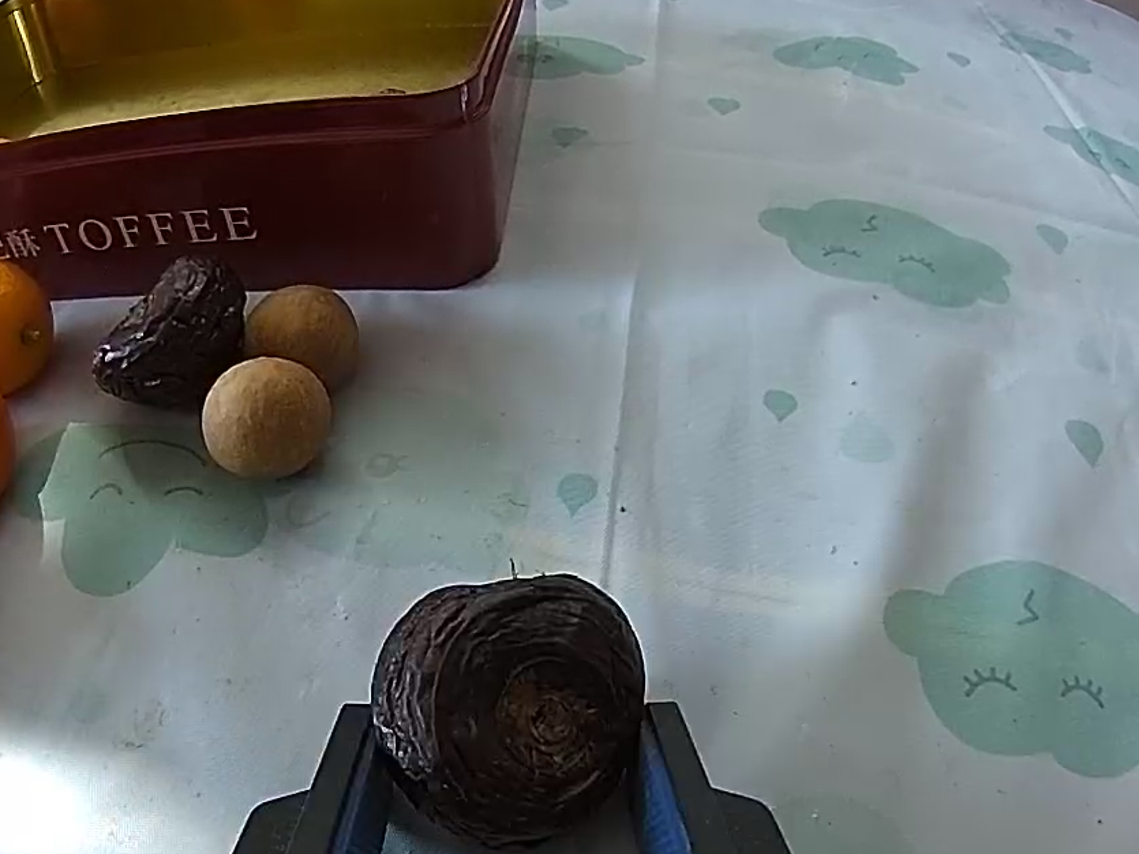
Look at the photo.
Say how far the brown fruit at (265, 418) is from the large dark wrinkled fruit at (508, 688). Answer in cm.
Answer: 7.3
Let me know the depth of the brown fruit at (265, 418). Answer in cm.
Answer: 14.9
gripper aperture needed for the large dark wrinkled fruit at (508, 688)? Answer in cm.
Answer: 3.7
